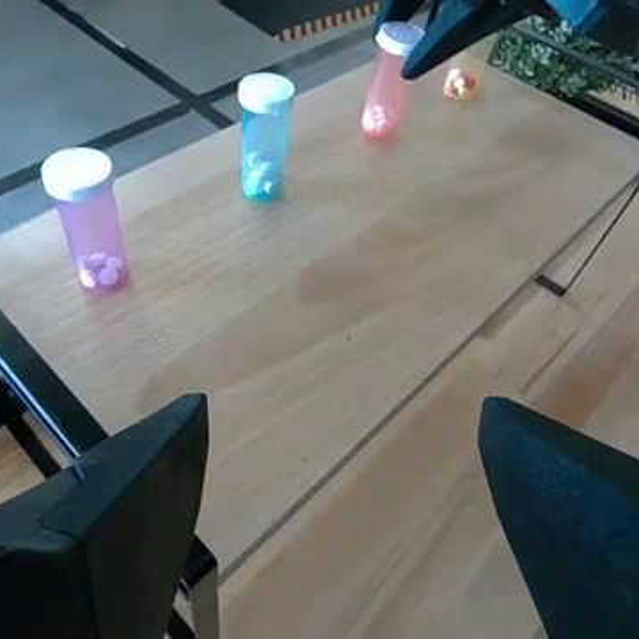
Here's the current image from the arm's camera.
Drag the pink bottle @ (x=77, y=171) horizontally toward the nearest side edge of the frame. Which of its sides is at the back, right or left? right
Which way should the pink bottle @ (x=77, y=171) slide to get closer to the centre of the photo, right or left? right
